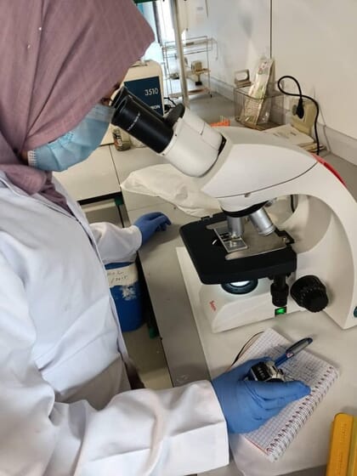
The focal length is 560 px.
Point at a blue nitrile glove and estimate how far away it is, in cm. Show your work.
Position in the image: (253, 398)
Opposite edges: (218, 400), (309, 392)
Size in pixels = √((309 - 218)² + (400 - 392)²) = 91 px
Actual size ≈ 12.1 cm
Depth = focal length × actual size / size in pixels = 560 × 12.1 / 91 = 74.5 cm
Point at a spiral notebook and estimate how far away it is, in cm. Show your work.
Position in the image: (297, 409)
Opposite edges: (278, 458), (291, 342)
Size in pixels = √((291 - 278)² + (458 - 342)²) = 117 px
Actual size ≈ 16.2 cm
Depth = focal length × actual size / size in pixels = 560 × 16.2 / 117 = 77.5 cm
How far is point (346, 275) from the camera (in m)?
0.854
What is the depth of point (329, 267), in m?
0.883
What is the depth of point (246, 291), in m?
0.905
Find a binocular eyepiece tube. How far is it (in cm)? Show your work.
Position in the image: (141, 121)
Opposite edges: (114, 98), (167, 144)
Size in pixels = √((167 - 114)² + (144 - 98)²) = 70 px
Actual size ≈ 9.2 cm
Depth = focal length × actual size / size in pixels = 560 × 9.2 / 70 = 73.6 cm
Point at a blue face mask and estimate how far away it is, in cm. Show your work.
Position in the image: (73, 142)
Opposite edges: (36, 167), (113, 111)
Size in pixels = √((113 - 36)² + (167 - 111)²) = 95 px
Actual size ≈ 13.5 cm
Depth = focal length × actual size / size in pixels = 560 × 13.5 / 95 = 79.6 cm
